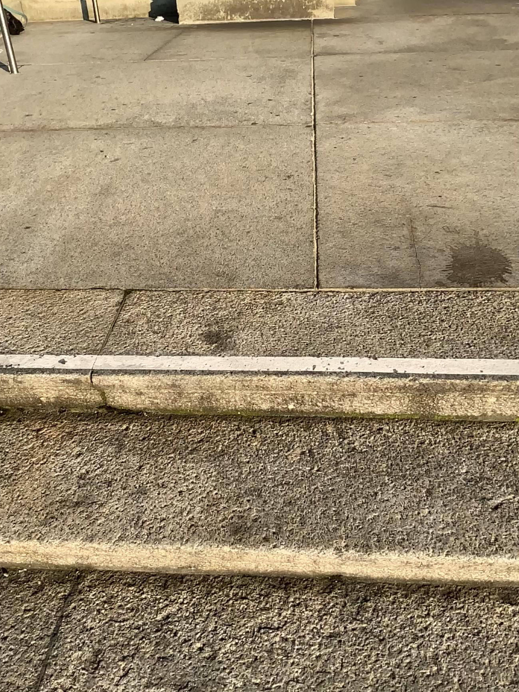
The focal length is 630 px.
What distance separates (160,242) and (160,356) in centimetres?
55

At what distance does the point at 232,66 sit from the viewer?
3724 mm

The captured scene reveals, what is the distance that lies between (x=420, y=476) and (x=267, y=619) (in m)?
0.39

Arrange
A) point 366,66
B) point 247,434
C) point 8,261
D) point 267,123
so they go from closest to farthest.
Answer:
1. point 247,434
2. point 8,261
3. point 267,123
4. point 366,66

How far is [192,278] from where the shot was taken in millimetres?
1615

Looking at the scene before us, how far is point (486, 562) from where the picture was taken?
1097mm

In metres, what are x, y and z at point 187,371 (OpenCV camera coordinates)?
(-0.15, 0.05, 1.31)

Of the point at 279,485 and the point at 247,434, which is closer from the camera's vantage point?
the point at 279,485

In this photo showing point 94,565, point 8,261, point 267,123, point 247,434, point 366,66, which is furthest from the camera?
point 366,66

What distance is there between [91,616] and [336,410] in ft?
2.04

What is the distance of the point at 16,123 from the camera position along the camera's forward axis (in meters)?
2.82

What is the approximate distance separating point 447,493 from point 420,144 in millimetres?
1608

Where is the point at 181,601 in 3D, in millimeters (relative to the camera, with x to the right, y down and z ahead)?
(-146, 476, 1189)

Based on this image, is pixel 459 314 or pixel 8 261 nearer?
pixel 459 314

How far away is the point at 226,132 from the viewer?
2601 millimetres

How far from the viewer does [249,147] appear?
243cm

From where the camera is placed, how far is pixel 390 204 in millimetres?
1934

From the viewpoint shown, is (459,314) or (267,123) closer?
(459,314)

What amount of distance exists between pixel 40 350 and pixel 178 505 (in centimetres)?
46

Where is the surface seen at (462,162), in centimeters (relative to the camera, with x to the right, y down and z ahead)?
(71, -65, 222)

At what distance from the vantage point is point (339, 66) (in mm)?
3568

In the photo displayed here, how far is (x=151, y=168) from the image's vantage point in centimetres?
228

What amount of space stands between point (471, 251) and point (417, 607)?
92 centimetres
